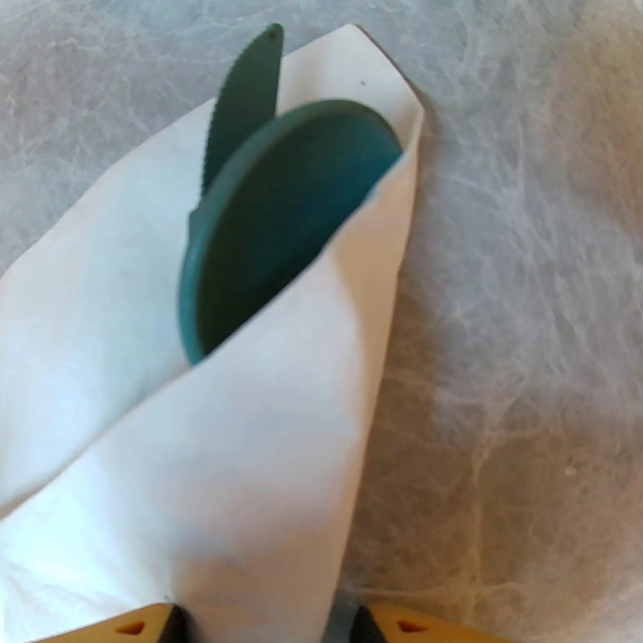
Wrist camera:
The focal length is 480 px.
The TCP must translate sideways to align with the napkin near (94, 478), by 3.8 centimeters left.
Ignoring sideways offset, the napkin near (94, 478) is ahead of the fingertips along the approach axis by 1.8 centimeters.
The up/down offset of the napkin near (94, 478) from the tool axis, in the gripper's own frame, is 2.1 centimeters up.
